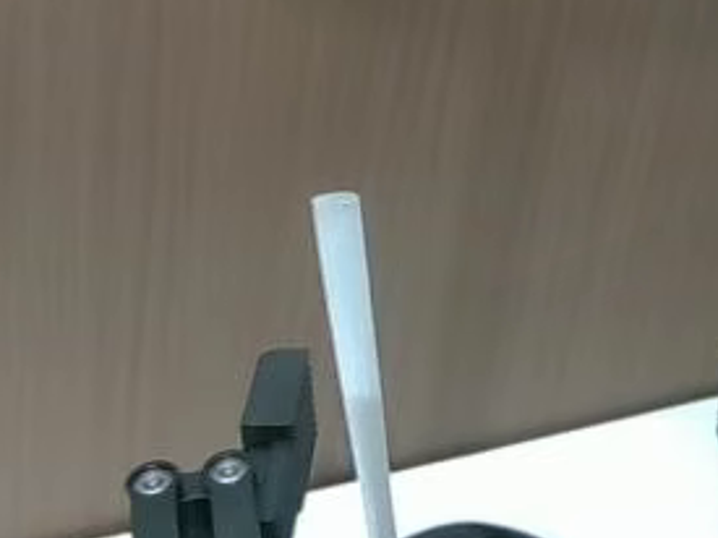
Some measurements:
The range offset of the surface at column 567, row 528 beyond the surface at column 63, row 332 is 8.5 centimetres.
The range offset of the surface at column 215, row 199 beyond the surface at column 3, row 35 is 5.8 centimetres.
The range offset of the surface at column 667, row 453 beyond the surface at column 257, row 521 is 38.4 centimetres.
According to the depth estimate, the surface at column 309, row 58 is 37.7 centimetres from the camera.
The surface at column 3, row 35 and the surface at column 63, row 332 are 10.9 centimetres apart.
